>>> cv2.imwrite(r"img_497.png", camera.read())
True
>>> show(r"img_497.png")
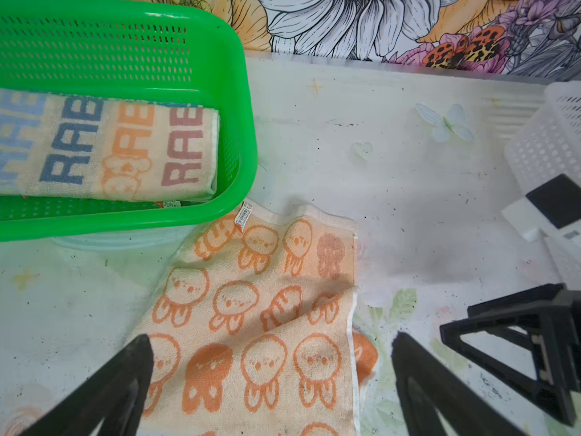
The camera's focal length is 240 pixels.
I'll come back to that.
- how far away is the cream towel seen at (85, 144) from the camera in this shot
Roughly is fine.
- Around 265 millimeters
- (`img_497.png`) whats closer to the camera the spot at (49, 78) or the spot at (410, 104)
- The spot at (49, 78)
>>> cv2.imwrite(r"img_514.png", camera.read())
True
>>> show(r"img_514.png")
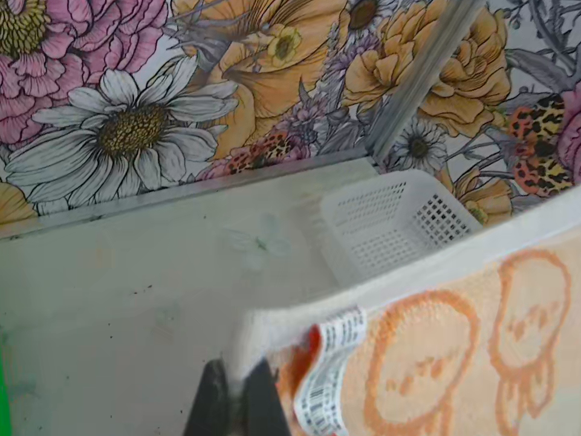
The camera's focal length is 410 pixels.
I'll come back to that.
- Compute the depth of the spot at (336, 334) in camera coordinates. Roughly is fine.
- Around 116 millimeters
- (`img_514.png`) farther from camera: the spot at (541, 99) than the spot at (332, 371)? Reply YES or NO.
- YES
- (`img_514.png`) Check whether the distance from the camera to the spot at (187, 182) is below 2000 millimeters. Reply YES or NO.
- YES
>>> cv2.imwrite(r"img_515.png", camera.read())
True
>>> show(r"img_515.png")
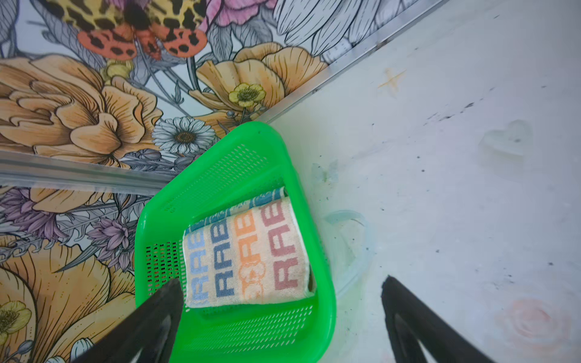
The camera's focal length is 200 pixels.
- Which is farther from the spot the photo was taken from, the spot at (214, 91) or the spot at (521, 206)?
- The spot at (214, 91)
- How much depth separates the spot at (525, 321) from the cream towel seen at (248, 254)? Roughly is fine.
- Around 136 millimeters
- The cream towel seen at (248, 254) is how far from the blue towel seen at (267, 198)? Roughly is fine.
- Around 86 millimeters
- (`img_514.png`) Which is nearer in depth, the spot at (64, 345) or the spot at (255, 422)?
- The spot at (255, 422)
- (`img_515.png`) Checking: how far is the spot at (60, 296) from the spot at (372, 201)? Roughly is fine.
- Around 535 millimeters
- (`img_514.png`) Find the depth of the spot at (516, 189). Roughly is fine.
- Around 762 millimeters
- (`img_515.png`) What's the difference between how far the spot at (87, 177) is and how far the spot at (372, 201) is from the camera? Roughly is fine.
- Around 162 millimeters
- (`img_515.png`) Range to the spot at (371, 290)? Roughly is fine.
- Around 251 millimeters
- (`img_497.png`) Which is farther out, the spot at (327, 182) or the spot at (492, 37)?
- The spot at (492, 37)
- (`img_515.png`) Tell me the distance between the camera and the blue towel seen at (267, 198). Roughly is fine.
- Around 323 millimeters
